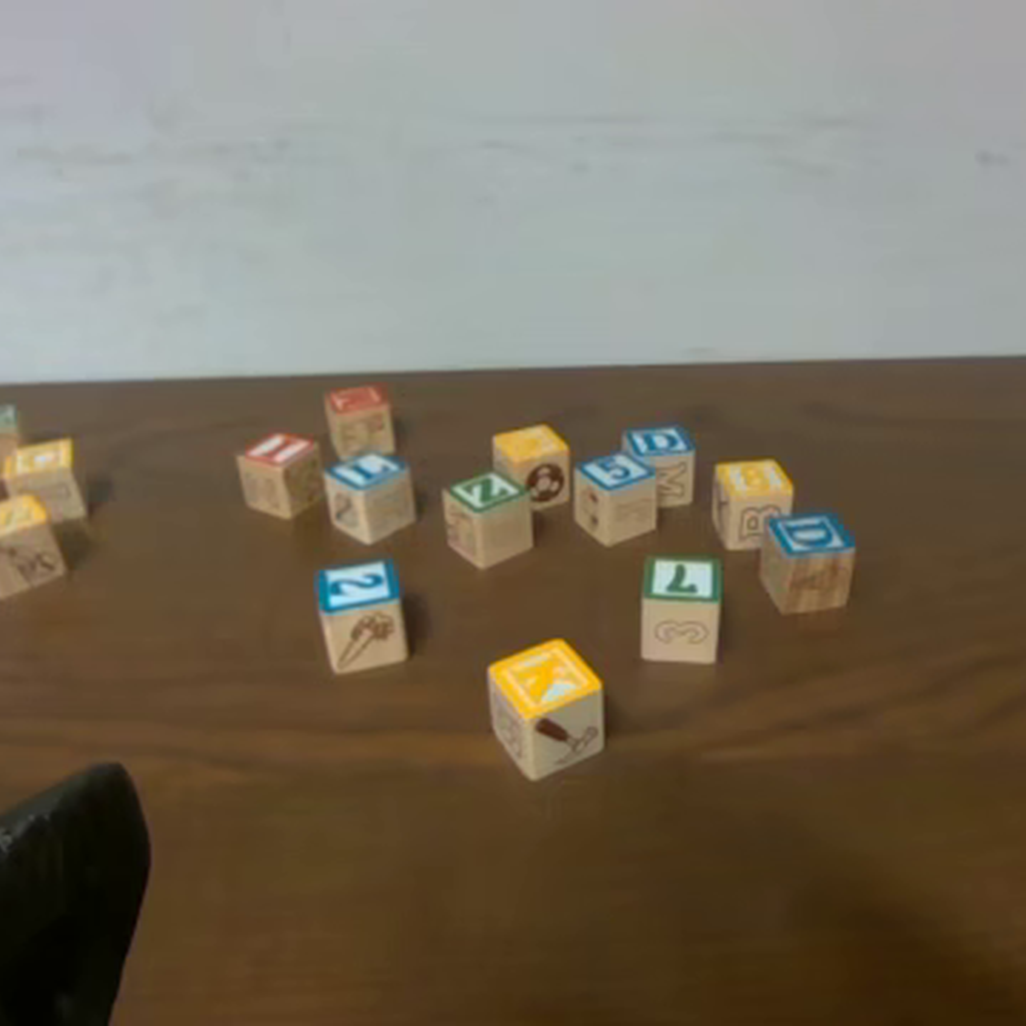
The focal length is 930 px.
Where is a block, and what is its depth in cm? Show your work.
Position in the image: (542, 682)
Opposite edges: (523, 653), (572, 763)
Span in the image = sqrt((572 - 523)^2 + (763 - 653)^2) = 120 px
Real span: about 4.0 cm
Depth = focal length * real span / span in the image = 930 * 4.0 / 120 = 31.0 cm
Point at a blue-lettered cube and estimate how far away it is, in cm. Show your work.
Position in the image: (614, 488)
Opposite edges: (615, 454), (615, 542)
Span in the image = 542 - 454 = 88 px
Real span: about 4.2 cm
Depth = focal length * real span / span in the image = 930 * 4.2 / 88 = 44.4 cm
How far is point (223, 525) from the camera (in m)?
0.454
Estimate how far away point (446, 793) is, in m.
0.309
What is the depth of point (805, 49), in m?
0.529
